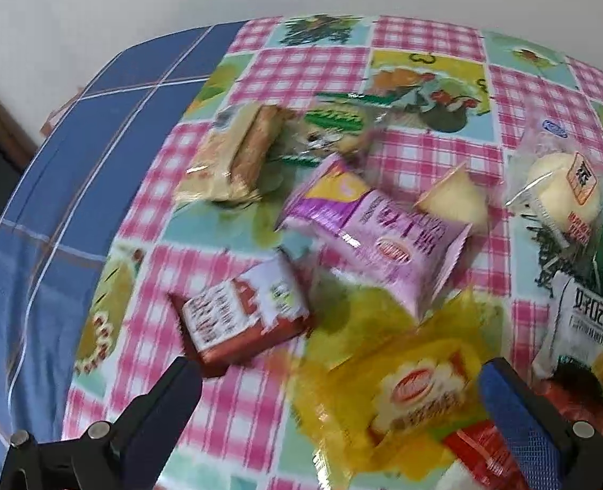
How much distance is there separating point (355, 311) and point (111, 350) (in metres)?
0.172

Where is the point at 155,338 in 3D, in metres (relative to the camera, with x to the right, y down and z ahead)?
(-0.098, 0.060, 0.195)

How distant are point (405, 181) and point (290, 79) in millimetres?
158

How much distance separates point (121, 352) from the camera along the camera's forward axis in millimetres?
194

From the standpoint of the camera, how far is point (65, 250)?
249mm

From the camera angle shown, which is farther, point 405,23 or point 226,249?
point 405,23

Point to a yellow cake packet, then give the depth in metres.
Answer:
[410,396], 0.110 metres

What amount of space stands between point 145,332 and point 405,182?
0.205m

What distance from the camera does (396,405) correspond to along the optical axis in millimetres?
109

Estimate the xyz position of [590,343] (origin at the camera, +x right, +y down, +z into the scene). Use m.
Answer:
(0.153, 0.051, 0.118)

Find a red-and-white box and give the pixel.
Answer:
[240,316]

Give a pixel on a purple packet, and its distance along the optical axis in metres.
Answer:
(384,240), 0.159 metres

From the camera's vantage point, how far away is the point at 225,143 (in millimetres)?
209

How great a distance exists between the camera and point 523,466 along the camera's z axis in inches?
2.29

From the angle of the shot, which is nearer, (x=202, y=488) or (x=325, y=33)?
(x=202, y=488)

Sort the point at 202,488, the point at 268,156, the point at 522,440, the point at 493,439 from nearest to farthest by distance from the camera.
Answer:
the point at 522,440
the point at 493,439
the point at 202,488
the point at 268,156

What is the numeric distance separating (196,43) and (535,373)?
0.513m

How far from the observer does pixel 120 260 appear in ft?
0.751

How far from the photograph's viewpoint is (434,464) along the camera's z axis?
0.434 ft

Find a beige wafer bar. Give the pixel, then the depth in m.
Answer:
(240, 150), 0.209 m

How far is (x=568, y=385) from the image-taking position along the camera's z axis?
0.385 feet
